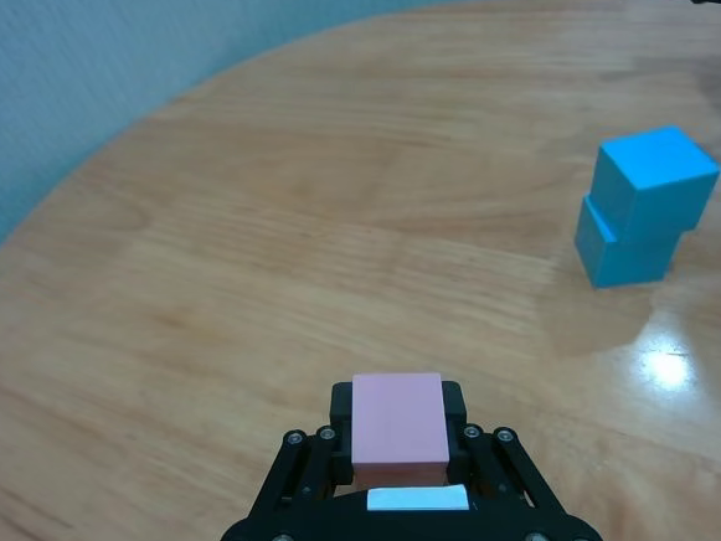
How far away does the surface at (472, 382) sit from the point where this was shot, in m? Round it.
0.20 meters.

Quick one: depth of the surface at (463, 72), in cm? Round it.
36 centimeters.

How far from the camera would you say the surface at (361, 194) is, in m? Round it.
0.29 meters.

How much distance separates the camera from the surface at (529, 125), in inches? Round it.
12 inches.

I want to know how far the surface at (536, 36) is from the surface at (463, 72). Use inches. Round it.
3 inches.

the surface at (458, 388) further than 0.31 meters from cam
No.

